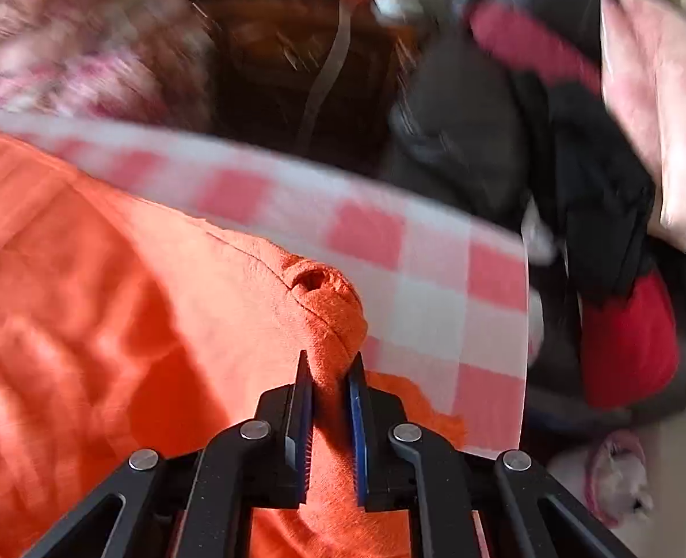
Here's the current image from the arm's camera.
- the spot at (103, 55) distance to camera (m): 0.683
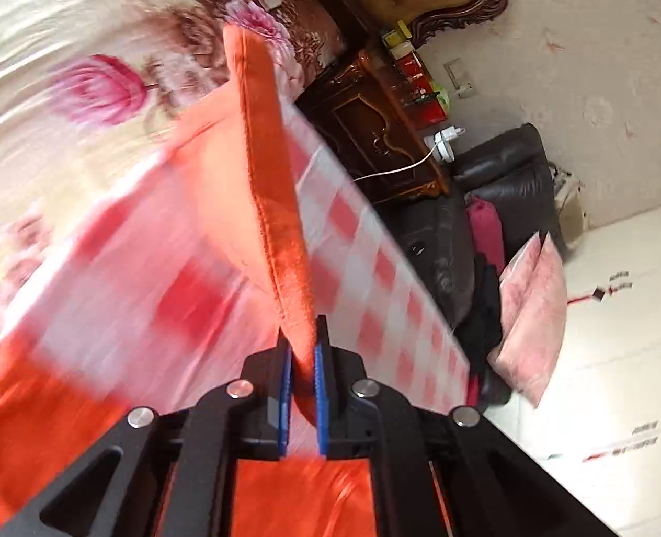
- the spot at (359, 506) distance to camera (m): 0.309
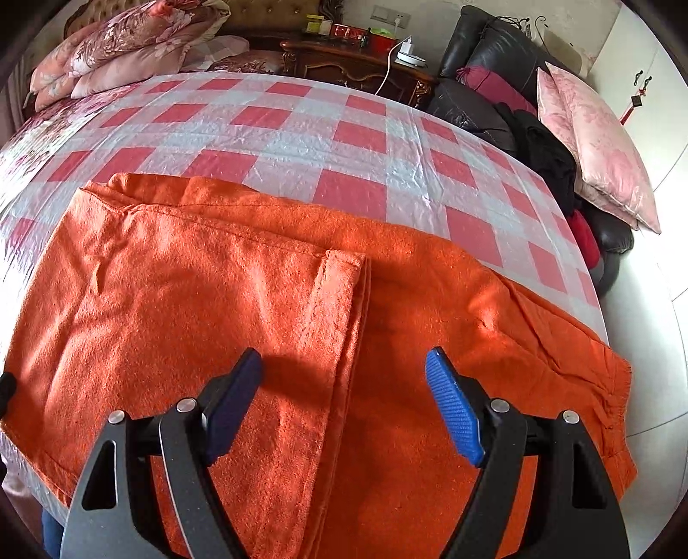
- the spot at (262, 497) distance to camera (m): 0.084
